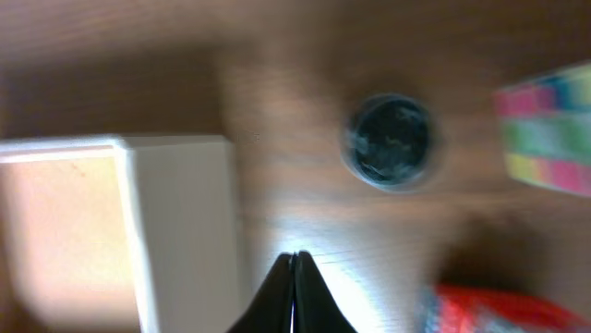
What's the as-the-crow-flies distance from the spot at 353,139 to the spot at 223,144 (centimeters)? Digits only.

8.3

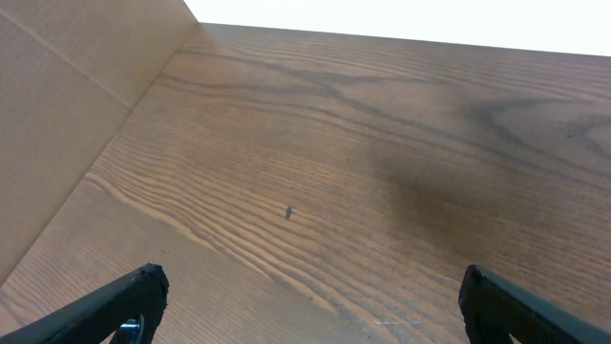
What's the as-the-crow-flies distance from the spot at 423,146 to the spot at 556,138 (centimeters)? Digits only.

12.4

